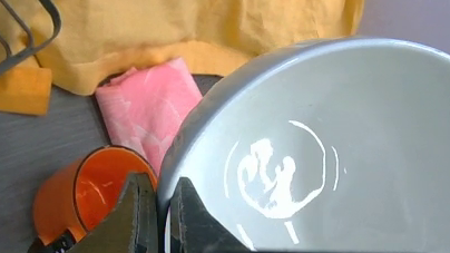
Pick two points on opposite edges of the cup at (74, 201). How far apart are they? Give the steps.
Real size: about 10.8 cm
Edge pixels: (36, 229), (139, 156)
Size in pixels = sqrt((139 - 36)^2 + (229 - 156)^2) = 126 px
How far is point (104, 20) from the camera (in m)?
0.402
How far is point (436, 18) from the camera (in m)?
0.668
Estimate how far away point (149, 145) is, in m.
0.461
